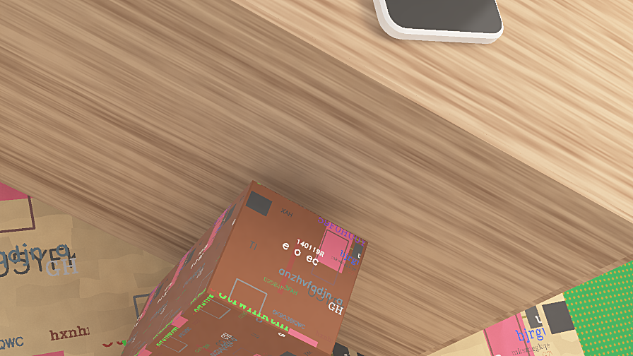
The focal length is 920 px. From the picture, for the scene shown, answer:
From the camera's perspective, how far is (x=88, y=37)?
0.458 m

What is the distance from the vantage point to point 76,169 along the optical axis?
57.5 cm

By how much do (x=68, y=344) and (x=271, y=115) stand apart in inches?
9.29

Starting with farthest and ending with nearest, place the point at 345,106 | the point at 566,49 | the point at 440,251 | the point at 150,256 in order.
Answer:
the point at 150,256
the point at 440,251
the point at 566,49
the point at 345,106

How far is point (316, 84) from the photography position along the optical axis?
436mm

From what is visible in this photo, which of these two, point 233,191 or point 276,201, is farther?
point 233,191

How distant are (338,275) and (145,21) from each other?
15.7cm

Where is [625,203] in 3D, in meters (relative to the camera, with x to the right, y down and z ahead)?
(0.154, 0.013, 0.458)

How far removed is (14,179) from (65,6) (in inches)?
8.05

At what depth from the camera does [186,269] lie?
1.732 feet

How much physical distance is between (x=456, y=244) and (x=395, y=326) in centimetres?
13.1

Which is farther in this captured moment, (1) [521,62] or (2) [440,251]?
(2) [440,251]

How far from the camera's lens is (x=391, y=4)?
1.423ft

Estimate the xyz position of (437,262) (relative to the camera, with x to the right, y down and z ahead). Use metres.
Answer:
(0.071, 0.050, 0.541)

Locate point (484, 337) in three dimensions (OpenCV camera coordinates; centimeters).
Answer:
(13.5, 12.9, 73.7)

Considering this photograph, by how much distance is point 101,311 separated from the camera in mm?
615

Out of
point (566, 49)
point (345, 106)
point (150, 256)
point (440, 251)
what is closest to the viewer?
point (345, 106)

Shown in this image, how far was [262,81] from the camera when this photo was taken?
0.447 meters

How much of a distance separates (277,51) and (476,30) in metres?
0.101

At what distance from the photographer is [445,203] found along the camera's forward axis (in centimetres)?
48.8

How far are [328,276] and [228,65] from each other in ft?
0.383

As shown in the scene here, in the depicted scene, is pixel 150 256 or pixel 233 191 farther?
pixel 150 256

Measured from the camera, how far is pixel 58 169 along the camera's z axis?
0.583 meters
